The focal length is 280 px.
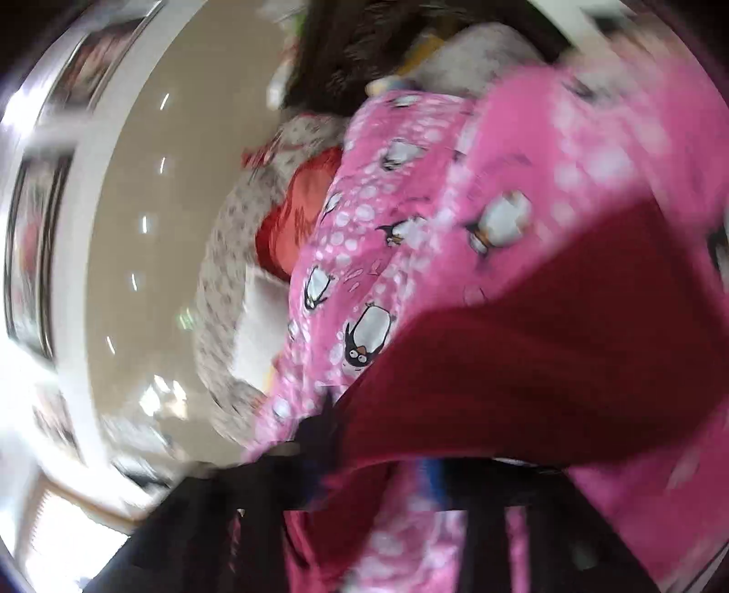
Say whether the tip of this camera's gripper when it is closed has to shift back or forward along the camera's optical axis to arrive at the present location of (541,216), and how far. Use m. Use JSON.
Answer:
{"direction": "back", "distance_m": 0.022}

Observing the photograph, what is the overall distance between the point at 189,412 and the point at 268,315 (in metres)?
0.983

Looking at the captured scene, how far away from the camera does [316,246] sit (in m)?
0.333

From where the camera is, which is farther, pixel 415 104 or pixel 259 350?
pixel 259 350

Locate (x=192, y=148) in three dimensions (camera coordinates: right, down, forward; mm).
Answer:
(-783, -789, 902)

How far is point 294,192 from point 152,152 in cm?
88.8

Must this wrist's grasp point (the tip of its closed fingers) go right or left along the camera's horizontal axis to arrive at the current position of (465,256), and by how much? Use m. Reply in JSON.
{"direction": "right", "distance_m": 0.057}

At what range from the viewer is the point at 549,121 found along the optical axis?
0.096 m

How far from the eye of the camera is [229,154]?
97.5 centimetres

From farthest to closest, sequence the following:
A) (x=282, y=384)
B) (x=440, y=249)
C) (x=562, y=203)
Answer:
(x=282, y=384) → (x=440, y=249) → (x=562, y=203)

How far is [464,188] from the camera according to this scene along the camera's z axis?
0.166 metres

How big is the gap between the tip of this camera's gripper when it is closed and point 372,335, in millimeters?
91

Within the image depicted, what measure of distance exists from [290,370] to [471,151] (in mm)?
331

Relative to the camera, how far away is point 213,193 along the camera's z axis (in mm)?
1001

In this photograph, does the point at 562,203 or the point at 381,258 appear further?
the point at 381,258

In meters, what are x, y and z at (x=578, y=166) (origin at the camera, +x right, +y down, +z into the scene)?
(0.095, -0.070, 0.084)

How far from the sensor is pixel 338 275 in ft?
0.945

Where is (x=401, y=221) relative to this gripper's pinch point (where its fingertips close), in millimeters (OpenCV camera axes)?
(33, -134, 125)

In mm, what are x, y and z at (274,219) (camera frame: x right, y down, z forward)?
(-293, -331, 821)

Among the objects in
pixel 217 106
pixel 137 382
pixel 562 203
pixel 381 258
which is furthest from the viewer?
pixel 137 382

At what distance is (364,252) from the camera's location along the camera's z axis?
0.274 m

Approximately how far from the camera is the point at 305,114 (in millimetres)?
753

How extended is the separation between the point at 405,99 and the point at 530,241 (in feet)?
1.081

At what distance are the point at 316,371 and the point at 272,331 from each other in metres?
0.588

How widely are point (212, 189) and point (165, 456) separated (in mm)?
1618

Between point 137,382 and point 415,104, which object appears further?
point 137,382

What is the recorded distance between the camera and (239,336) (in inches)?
34.84
